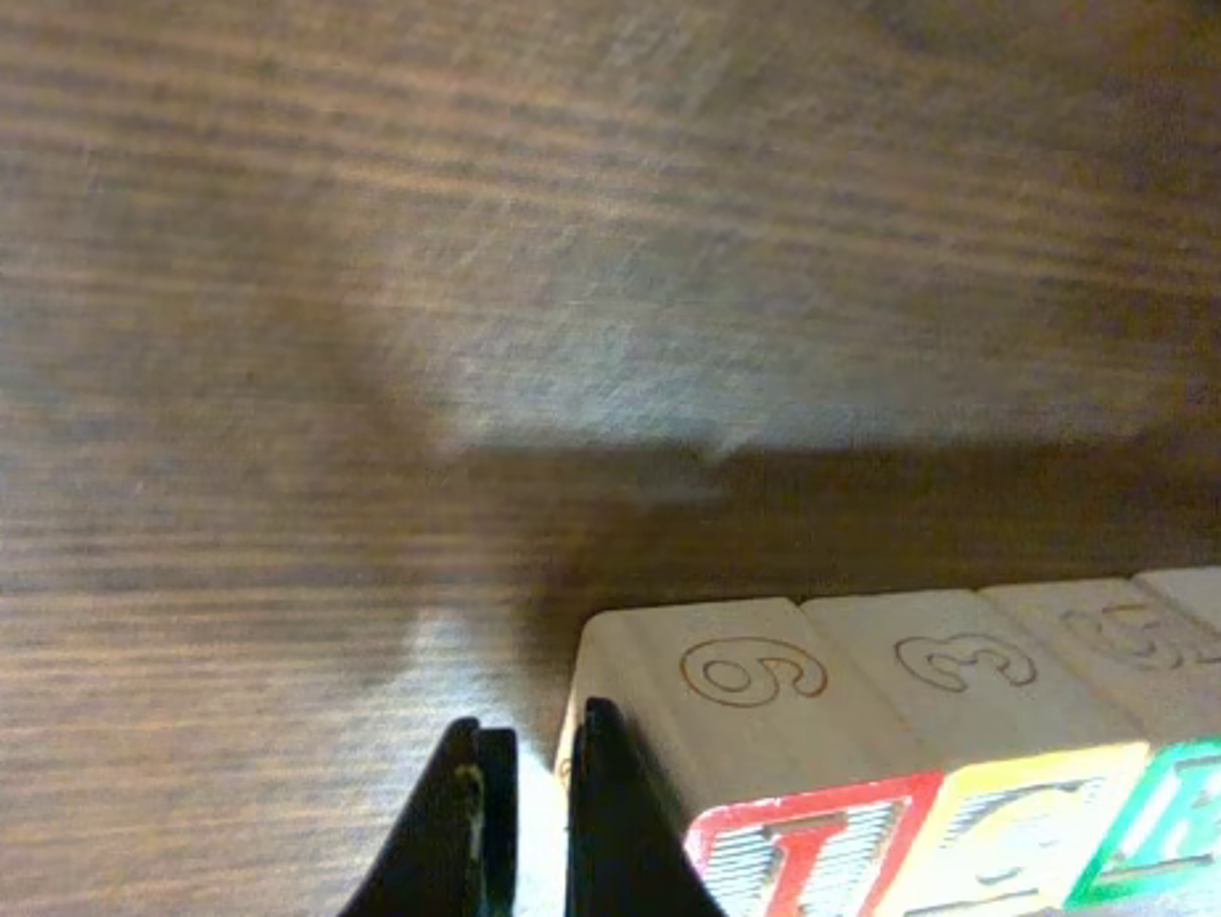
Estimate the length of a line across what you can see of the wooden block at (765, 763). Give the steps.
True size ≈ 4.2 cm
Opposite edges: (613, 614), (888, 884)
Size in pixels = √((888 − 613)² + (884 − 614)²) = 385 px
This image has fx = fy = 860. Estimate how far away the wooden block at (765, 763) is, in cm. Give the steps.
Depth = focal length × true size ÷ size in pixels = 860 × 4.2 ÷ 385 = 9.4 cm
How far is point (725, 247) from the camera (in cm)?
8.9
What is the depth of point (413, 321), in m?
0.08
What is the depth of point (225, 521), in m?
0.09
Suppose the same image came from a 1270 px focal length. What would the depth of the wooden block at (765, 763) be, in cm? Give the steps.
Depth = focal length × true size ÷ size in pixels = 1270 × 4.2 ÷ 385 = 13.9 cm
